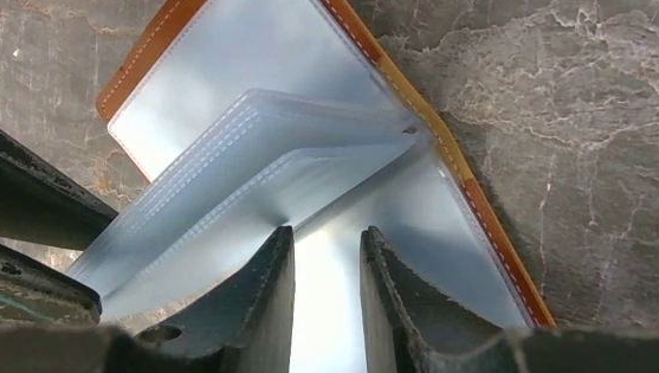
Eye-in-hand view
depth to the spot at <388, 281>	0.101 metres
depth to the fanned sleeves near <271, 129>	0.101 metres
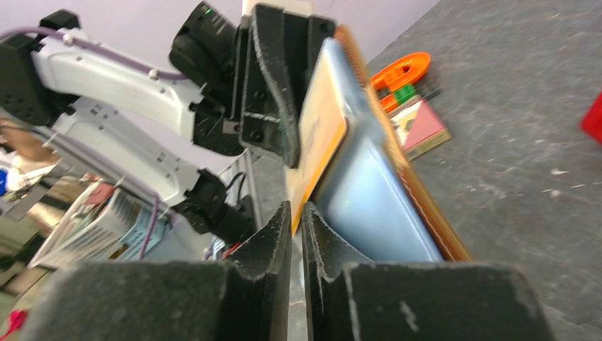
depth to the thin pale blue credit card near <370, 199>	0.119 metres
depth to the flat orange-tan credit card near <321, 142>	0.145 metres
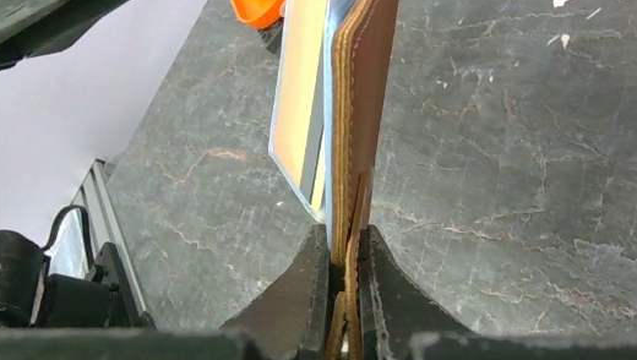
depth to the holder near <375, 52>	0.118 metres
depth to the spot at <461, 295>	0.250 metres
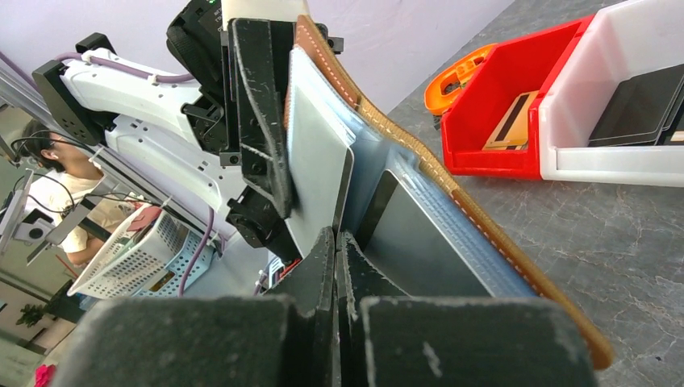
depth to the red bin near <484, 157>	0.375 metres
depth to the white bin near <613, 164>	0.271 metres
